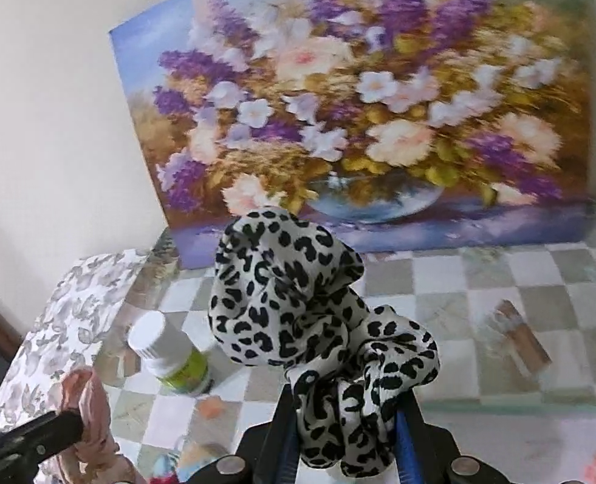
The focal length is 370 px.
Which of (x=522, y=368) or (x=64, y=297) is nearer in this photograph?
(x=522, y=368)

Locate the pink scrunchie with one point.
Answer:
(90, 404)

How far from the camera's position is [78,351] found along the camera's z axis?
519 millimetres

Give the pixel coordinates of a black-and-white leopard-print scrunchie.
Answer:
(312, 294)

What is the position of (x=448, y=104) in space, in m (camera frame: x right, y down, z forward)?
(0.165, -0.163, 0.383)

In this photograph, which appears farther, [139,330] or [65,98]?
[65,98]

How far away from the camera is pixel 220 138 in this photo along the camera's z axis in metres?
0.473

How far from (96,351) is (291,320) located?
1.544 feet

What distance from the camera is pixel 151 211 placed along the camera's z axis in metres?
0.660

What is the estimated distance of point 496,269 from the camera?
0.407 metres

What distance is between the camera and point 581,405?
0.241 meters

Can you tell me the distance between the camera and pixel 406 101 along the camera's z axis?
0.396 m

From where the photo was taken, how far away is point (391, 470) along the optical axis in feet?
0.869

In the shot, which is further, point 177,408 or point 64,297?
point 64,297

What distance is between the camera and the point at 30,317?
1.065 m

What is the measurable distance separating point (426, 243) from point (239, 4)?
390mm

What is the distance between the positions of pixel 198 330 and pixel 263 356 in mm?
392

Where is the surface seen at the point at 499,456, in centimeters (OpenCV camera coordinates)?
(16.8, 17.8, 24.1)

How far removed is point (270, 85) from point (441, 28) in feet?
0.687
